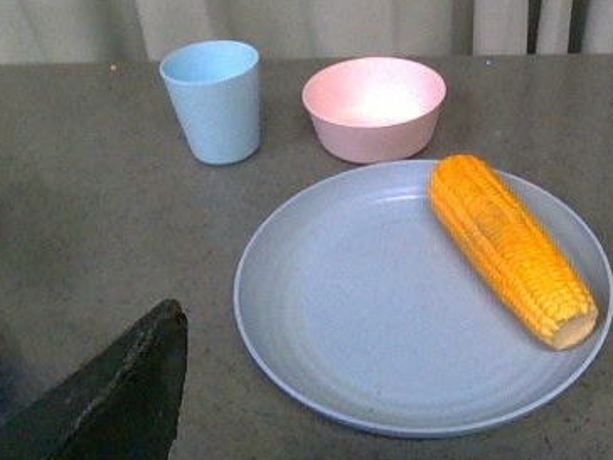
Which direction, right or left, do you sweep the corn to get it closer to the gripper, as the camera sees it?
Left
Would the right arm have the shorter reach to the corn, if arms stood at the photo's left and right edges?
Yes
